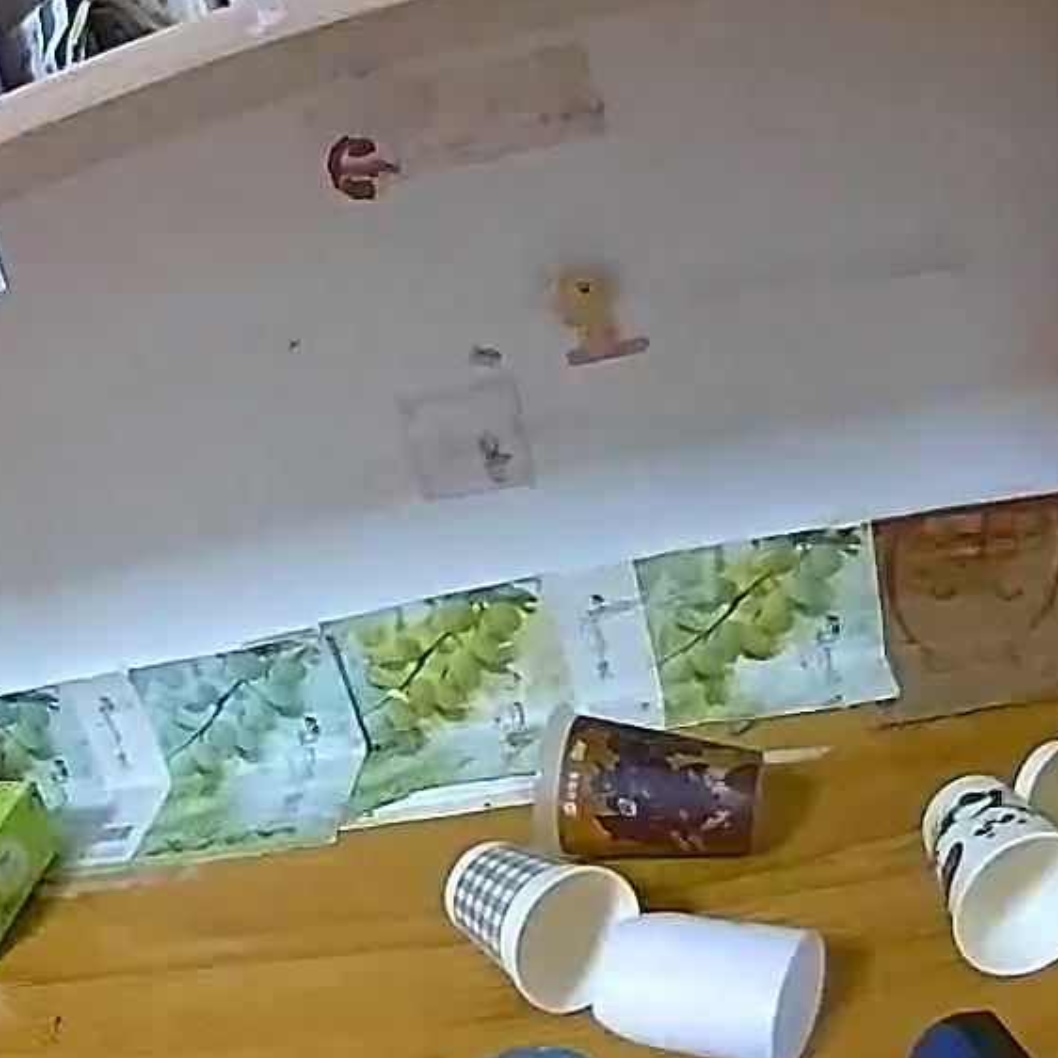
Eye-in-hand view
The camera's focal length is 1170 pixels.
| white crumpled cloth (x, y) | not in this picture |
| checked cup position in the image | <535, 921> |
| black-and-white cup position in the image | <1006, 868> |
